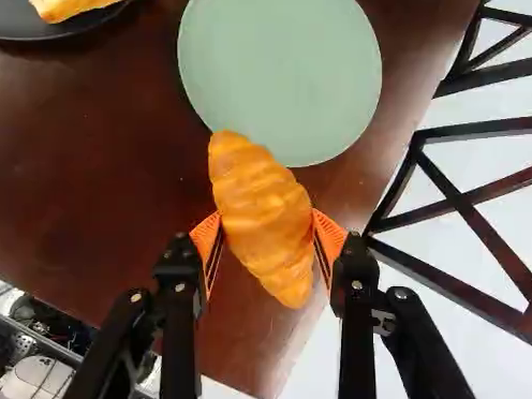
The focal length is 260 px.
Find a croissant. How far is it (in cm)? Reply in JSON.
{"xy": [252, 187], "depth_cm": 16.7}
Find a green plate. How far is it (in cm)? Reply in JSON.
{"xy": [278, 52], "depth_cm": 31.5}
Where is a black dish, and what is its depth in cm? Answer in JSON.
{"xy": [15, 28], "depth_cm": 24.4}
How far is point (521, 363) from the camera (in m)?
1.354
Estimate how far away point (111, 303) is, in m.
0.263
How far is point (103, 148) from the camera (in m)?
0.268
